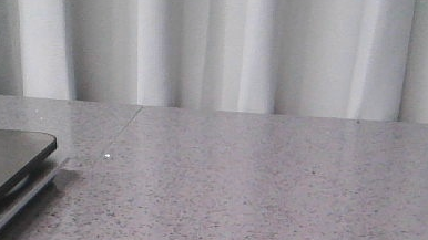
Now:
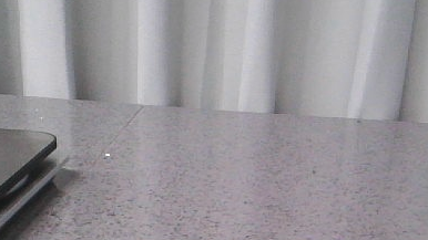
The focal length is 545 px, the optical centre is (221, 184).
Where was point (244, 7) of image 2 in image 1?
[244, 7]
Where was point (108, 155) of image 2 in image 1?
[107, 156]
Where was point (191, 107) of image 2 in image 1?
[190, 108]
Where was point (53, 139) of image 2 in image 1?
[53, 140]
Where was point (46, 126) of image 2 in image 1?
[45, 127]
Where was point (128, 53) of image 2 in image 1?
[127, 54]
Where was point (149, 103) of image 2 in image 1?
[148, 104]
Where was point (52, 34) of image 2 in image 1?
[52, 35]
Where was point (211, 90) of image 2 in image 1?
[210, 90]
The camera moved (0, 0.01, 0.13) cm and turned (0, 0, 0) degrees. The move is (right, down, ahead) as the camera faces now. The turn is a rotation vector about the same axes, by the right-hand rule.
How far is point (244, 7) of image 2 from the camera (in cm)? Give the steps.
Same point in image 1: (244, 7)
Lens distortion: small
With the camera's turn undone = (244, 7) rotated by (0, 0, 0) degrees = (244, 7)
Parallax in x = 244 - 244 = 0 px, too small to triangulate
Depth ~ 66.3 cm
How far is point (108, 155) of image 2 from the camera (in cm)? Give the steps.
Same point in image 1: (107, 156)
Lens distortion: small
With the camera's turn undone = (107, 156) rotated by (0, 0, 0) degrees = (107, 156)
Parallax in x = 107 - 108 = -1 px, too small to triangulate
Depth ~ 51.4 cm
